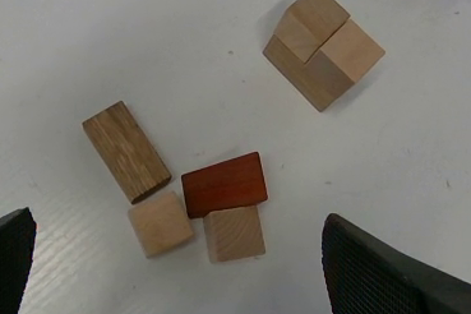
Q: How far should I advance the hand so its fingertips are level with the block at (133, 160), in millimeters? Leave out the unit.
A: 118
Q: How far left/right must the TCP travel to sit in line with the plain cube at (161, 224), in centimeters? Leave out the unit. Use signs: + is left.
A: 1.4
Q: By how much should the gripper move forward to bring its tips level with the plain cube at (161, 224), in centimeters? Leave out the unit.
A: 7.7
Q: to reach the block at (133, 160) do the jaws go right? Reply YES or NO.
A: NO
